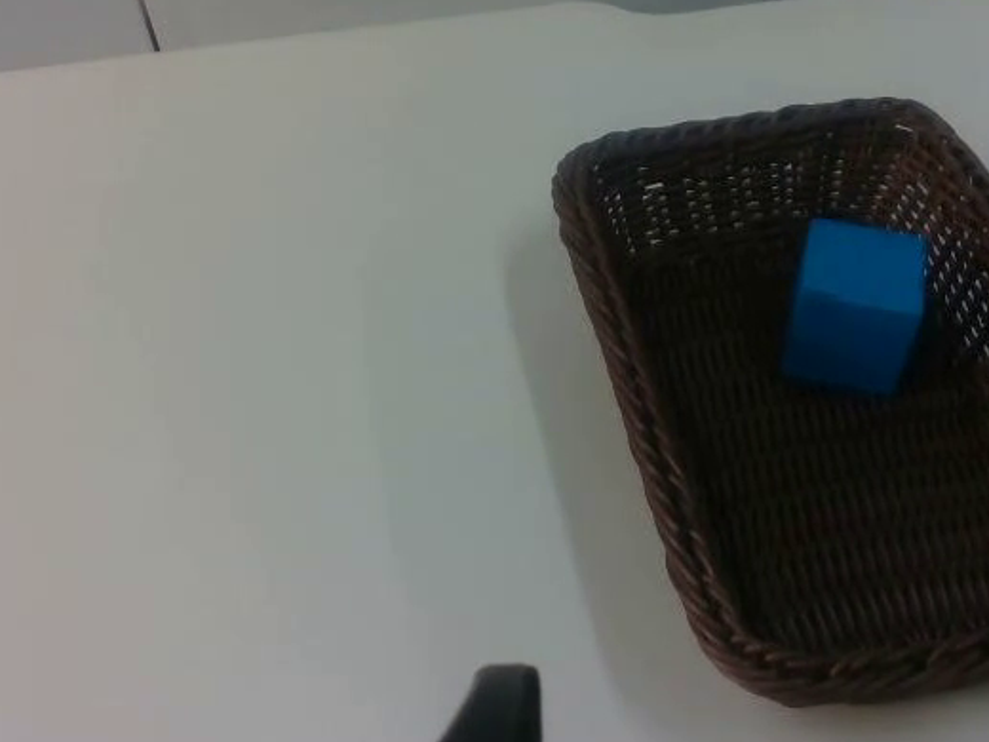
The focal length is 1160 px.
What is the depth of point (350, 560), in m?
0.476
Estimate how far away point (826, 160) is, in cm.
56.5
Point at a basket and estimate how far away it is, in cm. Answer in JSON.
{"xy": [965, 529], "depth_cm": 47.1}
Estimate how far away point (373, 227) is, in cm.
61.4
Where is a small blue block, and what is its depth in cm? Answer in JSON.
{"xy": [858, 297], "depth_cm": 47.5}
